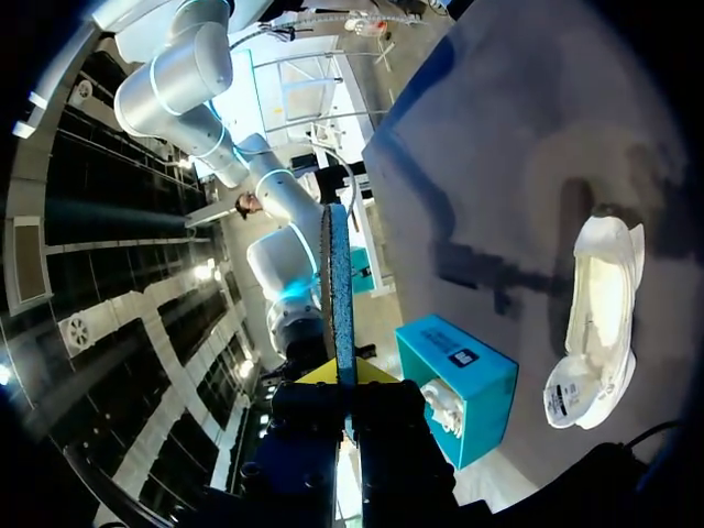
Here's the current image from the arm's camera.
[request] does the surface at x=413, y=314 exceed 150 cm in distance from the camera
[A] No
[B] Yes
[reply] [A] No
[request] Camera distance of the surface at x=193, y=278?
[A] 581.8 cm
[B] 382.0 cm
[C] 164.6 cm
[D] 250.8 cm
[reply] [A] 581.8 cm
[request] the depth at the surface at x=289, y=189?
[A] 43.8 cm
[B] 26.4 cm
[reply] [A] 43.8 cm
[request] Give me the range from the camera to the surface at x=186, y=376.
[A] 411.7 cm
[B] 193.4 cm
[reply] [A] 411.7 cm
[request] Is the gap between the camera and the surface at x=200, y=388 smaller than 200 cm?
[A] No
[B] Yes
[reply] [A] No
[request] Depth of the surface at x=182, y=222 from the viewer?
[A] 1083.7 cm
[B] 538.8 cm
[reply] [B] 538.8 cm
